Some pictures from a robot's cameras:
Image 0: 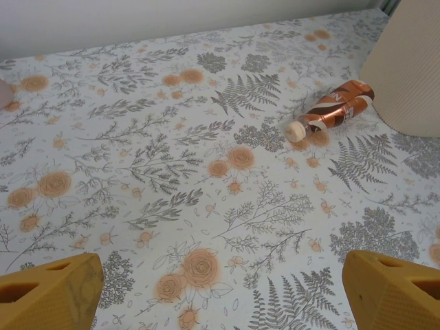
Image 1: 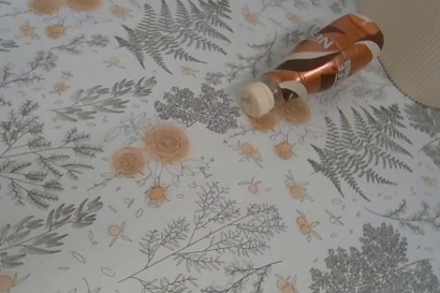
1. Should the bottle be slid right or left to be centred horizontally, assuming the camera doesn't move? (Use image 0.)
left
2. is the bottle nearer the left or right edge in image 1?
right
